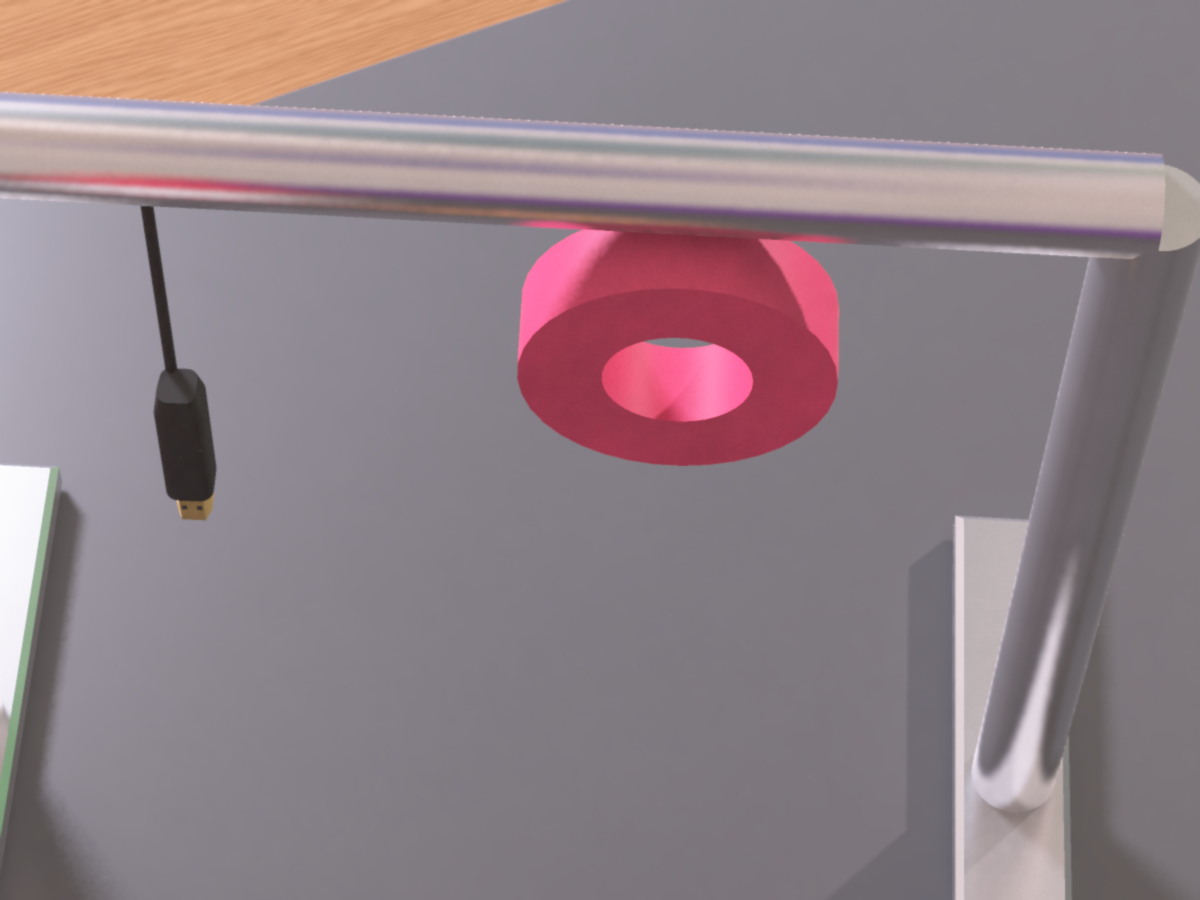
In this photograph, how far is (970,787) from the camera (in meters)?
0.940

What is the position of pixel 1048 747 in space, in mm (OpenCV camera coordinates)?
(114, 75, 907)

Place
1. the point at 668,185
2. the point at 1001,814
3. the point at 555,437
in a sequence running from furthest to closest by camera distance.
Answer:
the point at 555,437 > the point at 1001,814 > the point at 668,185

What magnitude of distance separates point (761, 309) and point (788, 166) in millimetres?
32

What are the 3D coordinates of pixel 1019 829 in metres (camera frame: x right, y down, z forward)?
(0.109, 0.099, 0.934)

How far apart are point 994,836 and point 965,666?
0.051 metres

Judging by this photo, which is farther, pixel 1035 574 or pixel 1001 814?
pixel 1001 814

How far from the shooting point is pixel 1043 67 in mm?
1084

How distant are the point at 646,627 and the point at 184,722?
128mm

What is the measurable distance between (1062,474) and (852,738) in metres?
0.178

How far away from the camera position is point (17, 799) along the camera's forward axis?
0.947 m

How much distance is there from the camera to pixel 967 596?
0.971 metres

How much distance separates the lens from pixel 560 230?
1048mm

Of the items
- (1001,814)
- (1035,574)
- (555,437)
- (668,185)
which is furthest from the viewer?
(555,437)

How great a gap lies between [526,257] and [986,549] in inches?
6.48

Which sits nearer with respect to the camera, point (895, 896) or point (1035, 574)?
point (1035, 574)

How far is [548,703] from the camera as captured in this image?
965mm

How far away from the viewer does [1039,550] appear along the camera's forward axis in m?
0.832

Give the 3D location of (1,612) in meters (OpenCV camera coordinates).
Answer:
(-0.161, 0.044, 0.963)

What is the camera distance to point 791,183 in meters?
0.719

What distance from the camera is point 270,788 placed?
0.950 meters
